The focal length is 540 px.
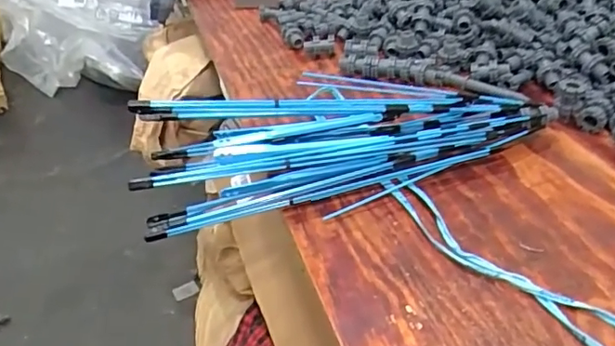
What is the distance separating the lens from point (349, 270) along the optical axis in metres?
0.400

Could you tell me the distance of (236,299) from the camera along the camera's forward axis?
103.5cm

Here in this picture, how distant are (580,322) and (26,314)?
1434mm

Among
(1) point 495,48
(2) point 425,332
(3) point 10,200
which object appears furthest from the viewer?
(3) point 10,200

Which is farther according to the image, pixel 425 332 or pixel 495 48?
pixel 495 48

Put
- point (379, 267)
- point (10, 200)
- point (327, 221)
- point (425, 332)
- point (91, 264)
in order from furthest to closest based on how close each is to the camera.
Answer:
point (10, 200)
point (91, 264)
point (327, 221)
point (379, 267)
point (425, 332)

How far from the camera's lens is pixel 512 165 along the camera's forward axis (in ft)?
1.585

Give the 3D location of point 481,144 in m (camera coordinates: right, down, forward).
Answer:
(0.152, -0.025, 0.471)

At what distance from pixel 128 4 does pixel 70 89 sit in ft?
1.610

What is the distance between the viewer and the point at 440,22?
66.6 centimetres

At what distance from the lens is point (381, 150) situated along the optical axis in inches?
18.43

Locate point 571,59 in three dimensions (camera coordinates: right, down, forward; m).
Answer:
(0.272, -0.117, 0.555)

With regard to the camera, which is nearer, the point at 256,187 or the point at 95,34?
the point at 256,187

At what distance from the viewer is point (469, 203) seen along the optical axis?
449mm

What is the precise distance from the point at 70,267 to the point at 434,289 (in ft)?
4.611

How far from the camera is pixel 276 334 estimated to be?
0.623 m

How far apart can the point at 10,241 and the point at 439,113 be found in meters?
1.633

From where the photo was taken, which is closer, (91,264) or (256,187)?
(256,187)

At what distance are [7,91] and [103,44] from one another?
0.663 metres

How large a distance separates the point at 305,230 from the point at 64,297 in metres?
1.233

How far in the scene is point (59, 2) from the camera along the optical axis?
2.401 meters

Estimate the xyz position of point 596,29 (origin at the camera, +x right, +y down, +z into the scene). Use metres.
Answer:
(0.300, -0.149, 0.560)

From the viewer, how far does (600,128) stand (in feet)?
1.657
